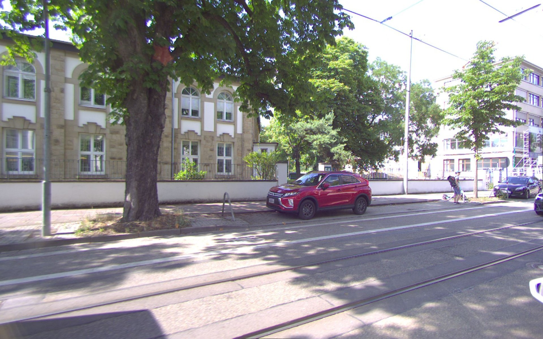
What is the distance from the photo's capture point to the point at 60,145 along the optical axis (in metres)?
14.9

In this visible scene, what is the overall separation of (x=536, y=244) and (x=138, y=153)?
32.0 ft

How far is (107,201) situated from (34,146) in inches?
290

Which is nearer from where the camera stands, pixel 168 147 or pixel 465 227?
pixel 465 227

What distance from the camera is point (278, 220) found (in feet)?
30.0

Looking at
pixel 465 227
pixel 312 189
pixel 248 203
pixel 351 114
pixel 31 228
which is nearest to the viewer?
pixel 31 228

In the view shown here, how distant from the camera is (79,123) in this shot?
1546 centimetres

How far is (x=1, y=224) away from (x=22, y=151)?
32.9 feet

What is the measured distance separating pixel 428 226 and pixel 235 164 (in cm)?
1419

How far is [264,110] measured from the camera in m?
13.0

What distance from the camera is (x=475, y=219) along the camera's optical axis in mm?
9215

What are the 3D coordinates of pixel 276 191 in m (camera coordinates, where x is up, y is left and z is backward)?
(-0.69, -0.09, -9.91)

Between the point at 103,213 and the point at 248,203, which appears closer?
the point at 103,213

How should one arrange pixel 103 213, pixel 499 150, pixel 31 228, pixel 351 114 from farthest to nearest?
pixel 499 150 → pixel 351 114 → pixel 103 213 → pixel 31 228

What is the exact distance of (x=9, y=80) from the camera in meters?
16.8

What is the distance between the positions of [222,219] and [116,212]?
11.8ft

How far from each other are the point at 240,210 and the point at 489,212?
956 cm

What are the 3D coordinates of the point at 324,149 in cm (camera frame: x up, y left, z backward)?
(172, -402, -2201)

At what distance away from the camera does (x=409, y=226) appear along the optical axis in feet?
25.7

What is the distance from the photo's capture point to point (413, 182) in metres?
20.5

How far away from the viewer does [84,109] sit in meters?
15.6

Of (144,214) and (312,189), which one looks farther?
(312,189)

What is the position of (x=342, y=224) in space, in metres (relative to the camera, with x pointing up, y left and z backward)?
(-1.54, -2.11, -8.52)
